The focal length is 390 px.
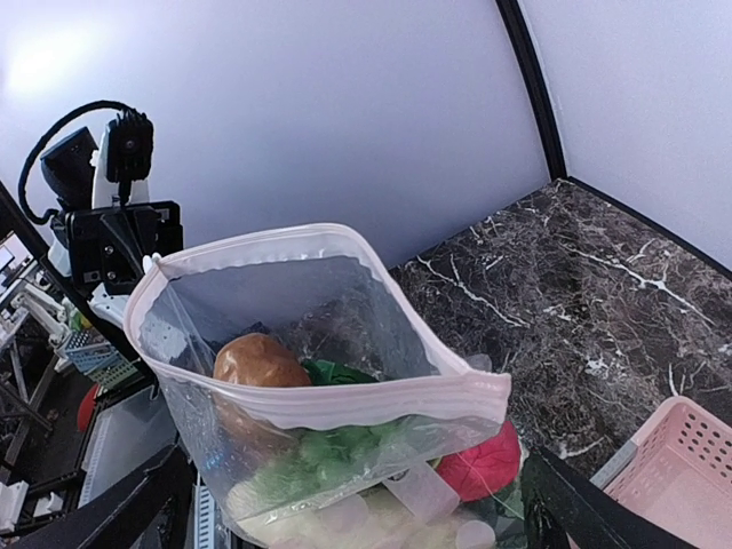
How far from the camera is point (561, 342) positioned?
449 millimetres

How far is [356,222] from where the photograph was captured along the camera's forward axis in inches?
28.30

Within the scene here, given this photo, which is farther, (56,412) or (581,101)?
(56,412)

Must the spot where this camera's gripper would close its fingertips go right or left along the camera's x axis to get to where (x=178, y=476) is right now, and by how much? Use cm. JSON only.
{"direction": "left", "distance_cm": 4.7}

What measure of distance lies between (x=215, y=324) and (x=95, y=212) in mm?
138

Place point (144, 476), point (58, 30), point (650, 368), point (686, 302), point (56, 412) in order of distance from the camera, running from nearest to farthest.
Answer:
point (144, 476), point (650, 368), point (686, 302), point (58, 30), point (56, 412)

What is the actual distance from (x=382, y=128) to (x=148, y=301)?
1.830ft

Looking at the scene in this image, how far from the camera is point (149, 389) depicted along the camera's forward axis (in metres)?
0.806

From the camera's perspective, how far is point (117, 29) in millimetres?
473

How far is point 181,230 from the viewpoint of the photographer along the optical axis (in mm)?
321

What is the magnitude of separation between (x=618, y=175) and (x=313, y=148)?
0.541 m

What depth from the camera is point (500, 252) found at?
63.6 centimetres

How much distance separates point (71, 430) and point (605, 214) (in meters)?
3.474

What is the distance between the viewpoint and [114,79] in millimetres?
512

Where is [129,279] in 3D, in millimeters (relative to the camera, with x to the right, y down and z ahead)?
(-173, 3, 266)

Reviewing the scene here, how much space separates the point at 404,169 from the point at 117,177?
528 mm

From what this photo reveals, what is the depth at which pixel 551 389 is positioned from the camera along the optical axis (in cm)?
40.8

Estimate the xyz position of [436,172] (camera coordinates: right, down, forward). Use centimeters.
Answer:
(15.1, -19.2, 70.5)

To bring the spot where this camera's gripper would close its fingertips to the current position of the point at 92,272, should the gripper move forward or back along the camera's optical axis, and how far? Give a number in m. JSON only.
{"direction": "forward", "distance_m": 0.180}

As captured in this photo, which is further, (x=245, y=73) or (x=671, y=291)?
(x=245, y=73)

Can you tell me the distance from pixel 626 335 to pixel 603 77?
399 mm

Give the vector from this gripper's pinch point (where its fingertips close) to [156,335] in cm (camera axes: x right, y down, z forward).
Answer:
(-10.6, -2.0, 9.4)

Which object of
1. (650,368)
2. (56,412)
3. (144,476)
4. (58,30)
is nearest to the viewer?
(144,476)

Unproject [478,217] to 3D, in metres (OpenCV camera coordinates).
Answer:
(0.252, -0.117, 0.771)

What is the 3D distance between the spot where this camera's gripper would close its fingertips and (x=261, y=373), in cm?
13.1

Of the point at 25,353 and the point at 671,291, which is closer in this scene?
the point at 671,291

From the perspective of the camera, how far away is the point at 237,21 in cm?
51.9
